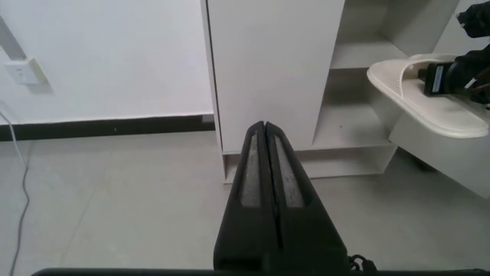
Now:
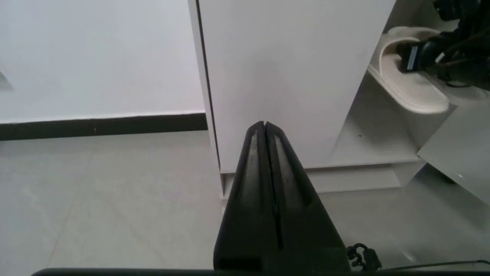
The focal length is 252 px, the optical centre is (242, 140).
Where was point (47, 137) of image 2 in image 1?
[74, 136]
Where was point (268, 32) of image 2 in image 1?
[259, 33]
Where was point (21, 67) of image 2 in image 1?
[62, 74]
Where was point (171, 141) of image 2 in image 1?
[181, 139]
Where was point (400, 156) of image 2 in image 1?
[374, 141]
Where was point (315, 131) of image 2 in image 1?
[299, 115]
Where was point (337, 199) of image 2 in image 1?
[321, 185]
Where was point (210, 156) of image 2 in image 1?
[215, 150]
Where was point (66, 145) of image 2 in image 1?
[90, 143]
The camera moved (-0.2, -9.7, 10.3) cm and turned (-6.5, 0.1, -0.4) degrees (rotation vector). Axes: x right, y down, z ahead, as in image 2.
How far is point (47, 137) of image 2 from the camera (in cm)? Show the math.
Match in image 1: (74, 136)
Lens distortion: small
Corrected for the turn = (74, 136) rotated by (6.5, -0.1, 0.4) degrees = (72, 106)
Shift in y = 106 - 137 = -31 px
Pixels from centre = 106 - 140 = -34 px
Depth = (focal length * move down - pixels from centre * move ahead) / shift = (252 * (-9.7) - (-34) * 10.3) / (-31) = (-2444.4 - (-350.2)) / (-31) = -2094.2 / (-31) = 67.6 cm
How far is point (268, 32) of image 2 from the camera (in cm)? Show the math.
Match in image 1: (259, 33)
Lens distortion: small
Corrected for the turn = (259, 33) rotated by (6.5, -0.1, 0.4) degrees = (260, -2)
Shift in y = -2 - 32 = -34 px
Pixels from centre = -2 - 140 = -142 px
Depth = (focal length * move down - pixels from centre * move ahead) / shift = (252 * (-9.7) - (-142) * 10.3) / (-34) = (-2444.4 - (-1462.6)) / (-34) = -981.8 / (-34) = 28.9 cm
